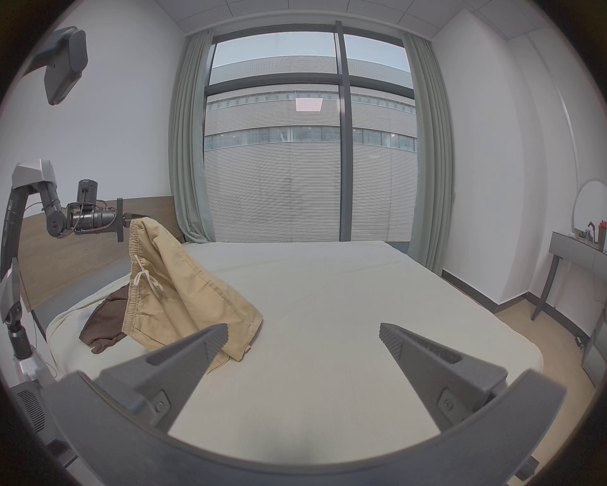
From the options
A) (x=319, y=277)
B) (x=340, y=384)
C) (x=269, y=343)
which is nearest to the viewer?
(x=340, y=384)

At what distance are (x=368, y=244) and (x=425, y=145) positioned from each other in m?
1.085

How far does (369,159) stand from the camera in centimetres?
134.0

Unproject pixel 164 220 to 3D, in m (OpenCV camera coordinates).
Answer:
(-1.198, -0.202, 1.157)

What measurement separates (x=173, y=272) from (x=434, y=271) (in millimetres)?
2000

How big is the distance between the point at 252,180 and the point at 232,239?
0.612 metres

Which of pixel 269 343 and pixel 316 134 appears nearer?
pixel 269 343

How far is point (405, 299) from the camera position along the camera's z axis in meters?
0.579

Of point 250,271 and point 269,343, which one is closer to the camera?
point 269,343

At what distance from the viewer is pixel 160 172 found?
112.6cm

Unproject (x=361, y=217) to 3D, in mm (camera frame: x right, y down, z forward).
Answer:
(553, -250, 1469)

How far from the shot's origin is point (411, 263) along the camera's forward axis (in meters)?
0.936

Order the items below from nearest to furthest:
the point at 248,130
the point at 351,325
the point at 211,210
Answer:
1. the point at 351,325
2. the point at 248,130
3. the point at 211,210

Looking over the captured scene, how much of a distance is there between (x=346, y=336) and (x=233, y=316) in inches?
12.83

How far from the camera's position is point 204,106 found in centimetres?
118.2

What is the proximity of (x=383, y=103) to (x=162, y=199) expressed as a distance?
2239mm

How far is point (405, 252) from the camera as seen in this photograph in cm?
153.1

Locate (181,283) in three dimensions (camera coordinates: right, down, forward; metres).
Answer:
(-0.281, 0.090, 0.323)

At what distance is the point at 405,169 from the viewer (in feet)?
4.411

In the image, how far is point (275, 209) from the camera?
1.535 meters

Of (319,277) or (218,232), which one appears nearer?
(319,277)

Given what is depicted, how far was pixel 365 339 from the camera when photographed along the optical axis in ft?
1.375

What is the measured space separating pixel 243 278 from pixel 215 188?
3.640 ft
